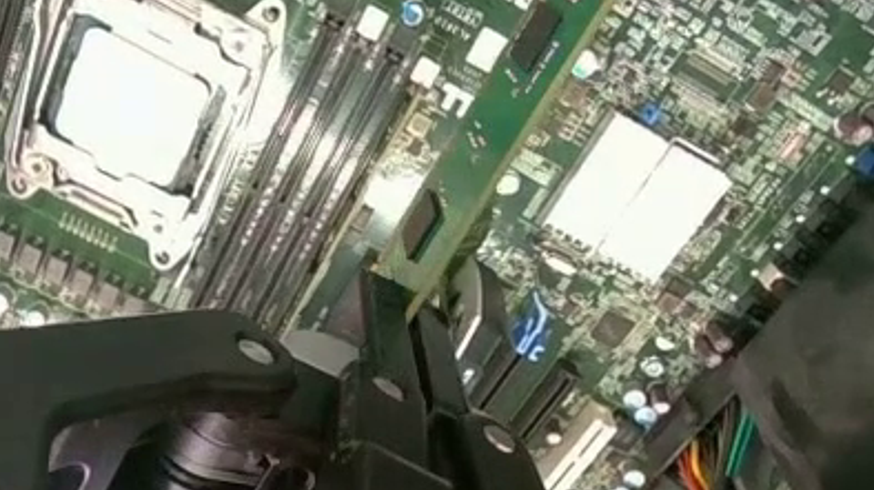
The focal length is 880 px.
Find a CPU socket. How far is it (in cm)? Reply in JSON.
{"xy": [143, 78], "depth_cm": 28.1}
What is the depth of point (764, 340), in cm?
27.8
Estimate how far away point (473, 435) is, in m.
0.131
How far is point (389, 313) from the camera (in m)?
0.156
